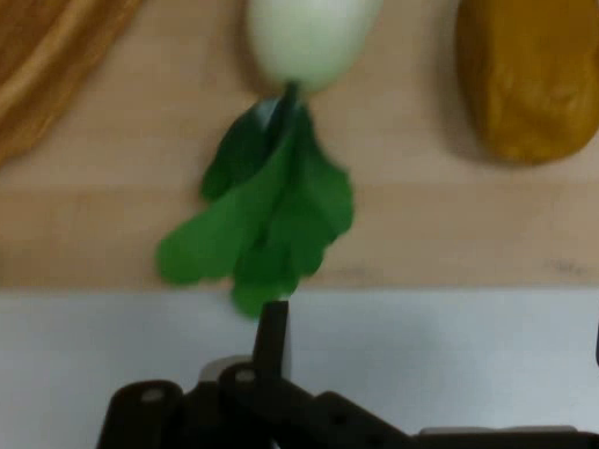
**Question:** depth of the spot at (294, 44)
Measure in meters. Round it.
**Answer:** 0.29 m

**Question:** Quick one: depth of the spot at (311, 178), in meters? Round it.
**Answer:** 0.30 m

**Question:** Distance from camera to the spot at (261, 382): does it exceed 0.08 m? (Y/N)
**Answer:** Y

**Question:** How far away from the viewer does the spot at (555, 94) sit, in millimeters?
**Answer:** 266 mm

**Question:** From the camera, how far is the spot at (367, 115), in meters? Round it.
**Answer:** 0.32 m

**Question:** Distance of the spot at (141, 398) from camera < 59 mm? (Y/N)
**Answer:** N

